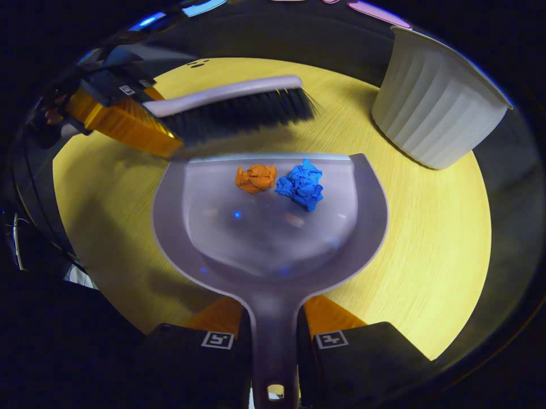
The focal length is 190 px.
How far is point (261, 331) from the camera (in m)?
0.094
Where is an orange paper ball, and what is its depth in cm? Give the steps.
Position in the image: (256, 178)
Opposite edges: (235, 178), (276, 178)
Span in the image = 276 - 235 = 41 px
Actual span: about 3.8 cm
Depth = focal length * actual span / span in the image = 190 * 3.8 / 41 = 17.6 cm
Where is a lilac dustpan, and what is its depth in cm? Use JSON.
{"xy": [272, 227], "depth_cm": 16.5}
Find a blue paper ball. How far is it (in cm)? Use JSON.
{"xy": [302, 184], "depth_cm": 16.5}
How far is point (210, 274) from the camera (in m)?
0.140
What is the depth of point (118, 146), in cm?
23.6
